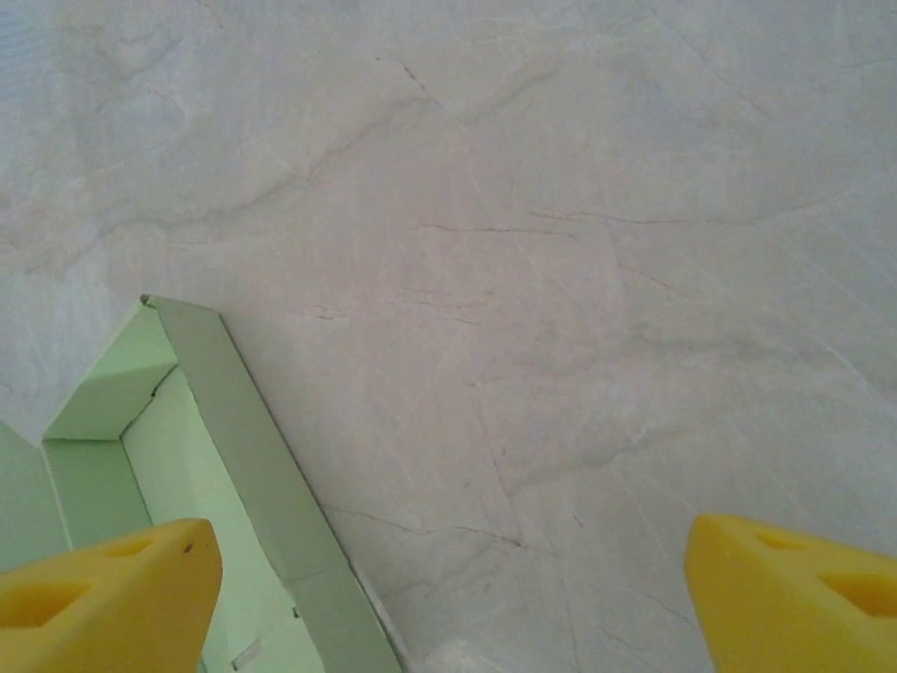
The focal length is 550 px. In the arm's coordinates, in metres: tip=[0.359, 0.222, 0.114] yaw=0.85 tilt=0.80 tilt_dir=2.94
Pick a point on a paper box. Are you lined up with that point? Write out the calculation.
Paper box: pixel (166, 435)
Where the gripper would land if it went straight down: (590, 500)
Error right in the picture ~ -0.222 m
Error up in the picture ~ 0.027 m
Picture right, in the arm's axes = (cos(yaw), sin(yaw)) = (cos(0.85), sin(0.85)) = (0.660, 0.751)
Picture up, in the arm's axes = (-sin(yaw), cos(yaw)) = (-0.751, 0.660)
Move = error right * picture right + error up * picture up = -0.222 * (0.660, 0.751) + 0.027 * (-0.751, 0.660) = (-0.167, -0.149) m
Target = tip + move = (0.359, 0.222) + (-0.167, -0.149) = (0.192, 0.073) m
Length of the move = sqrt((-0.167)**2 + (-0.149)**2) = 0.224 m
Lined up (within 0.02 m)? 0.224 >= 0.02, so no
